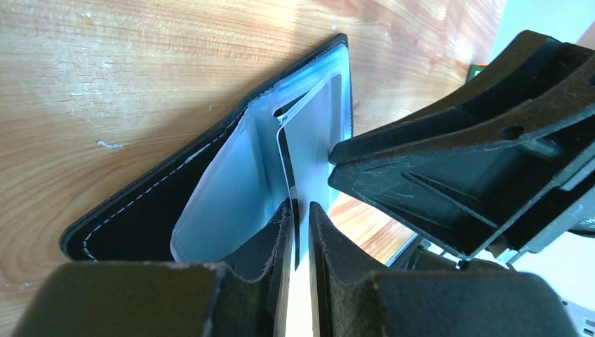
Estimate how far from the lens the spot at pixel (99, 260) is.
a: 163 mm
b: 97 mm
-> b
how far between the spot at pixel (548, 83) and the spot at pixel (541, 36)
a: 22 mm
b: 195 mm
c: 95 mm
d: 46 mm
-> a
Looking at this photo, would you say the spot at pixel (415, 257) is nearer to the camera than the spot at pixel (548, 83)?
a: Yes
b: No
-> b
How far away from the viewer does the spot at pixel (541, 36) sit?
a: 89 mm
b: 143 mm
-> b
